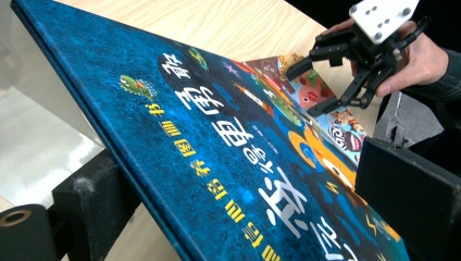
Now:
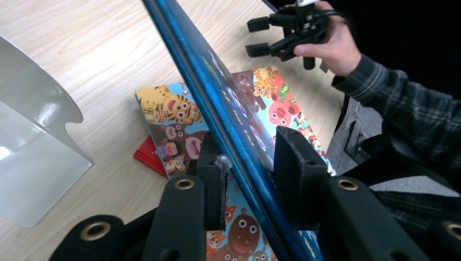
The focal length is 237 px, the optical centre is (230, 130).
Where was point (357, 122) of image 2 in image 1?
[398, 127]
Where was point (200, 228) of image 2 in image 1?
on the gripper
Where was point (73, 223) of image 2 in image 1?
hidden
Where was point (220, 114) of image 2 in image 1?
moved
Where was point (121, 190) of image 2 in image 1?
hidden
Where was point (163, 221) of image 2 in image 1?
on the gripper
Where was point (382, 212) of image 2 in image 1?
on the gripper
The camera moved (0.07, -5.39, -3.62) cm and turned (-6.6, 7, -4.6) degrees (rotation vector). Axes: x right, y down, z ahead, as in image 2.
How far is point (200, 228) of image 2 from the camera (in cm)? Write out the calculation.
In image 1: it moves with the camera, so can't triangulate
Estimated depth: about 5.4 cm
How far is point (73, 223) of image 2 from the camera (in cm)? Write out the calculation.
In image 1: hidden, so can't triangulate
Estimated depth: about 25.0 cm
